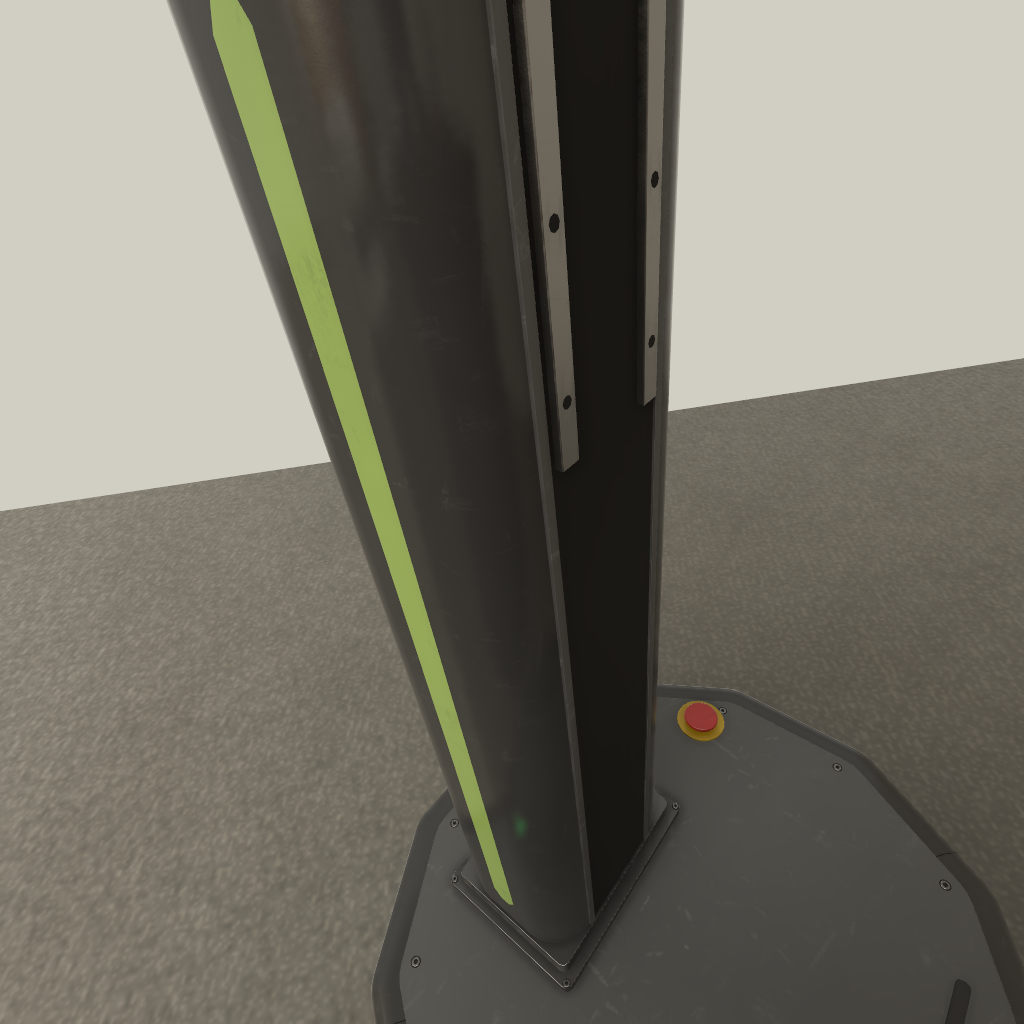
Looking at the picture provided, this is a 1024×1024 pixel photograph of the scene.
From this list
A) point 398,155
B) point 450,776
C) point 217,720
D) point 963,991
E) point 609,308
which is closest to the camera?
point 398,155

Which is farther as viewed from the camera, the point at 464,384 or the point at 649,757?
the point at 649,757

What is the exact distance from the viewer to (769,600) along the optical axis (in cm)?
110.6

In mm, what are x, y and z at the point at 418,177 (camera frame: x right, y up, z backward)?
(-24, 86, -157)

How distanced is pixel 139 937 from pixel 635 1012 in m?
0.68

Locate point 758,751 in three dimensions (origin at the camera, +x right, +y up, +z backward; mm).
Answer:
(247, -240, -611)

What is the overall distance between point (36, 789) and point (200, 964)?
45.5cm

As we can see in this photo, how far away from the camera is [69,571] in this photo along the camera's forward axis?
1436 mm

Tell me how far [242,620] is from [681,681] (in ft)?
2.81

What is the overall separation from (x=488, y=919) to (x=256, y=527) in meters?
1.18

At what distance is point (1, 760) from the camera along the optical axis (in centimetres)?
103.2

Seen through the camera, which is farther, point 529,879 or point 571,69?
point 529,879

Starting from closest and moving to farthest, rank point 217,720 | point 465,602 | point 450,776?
point 465,602
point 450,776
point 217,720

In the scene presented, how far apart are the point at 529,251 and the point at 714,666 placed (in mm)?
949

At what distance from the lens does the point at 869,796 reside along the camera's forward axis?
1.851 feet

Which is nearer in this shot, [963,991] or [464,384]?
[464,384]

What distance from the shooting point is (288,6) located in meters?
0.14

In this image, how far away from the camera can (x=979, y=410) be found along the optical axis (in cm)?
150.9

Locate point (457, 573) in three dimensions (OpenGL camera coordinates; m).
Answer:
(-0.022, -0.024, -0.243)

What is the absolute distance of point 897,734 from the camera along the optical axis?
87.8cm

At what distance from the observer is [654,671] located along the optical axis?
0.41 m

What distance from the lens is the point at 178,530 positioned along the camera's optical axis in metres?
1.52

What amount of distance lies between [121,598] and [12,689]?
0.25 metres
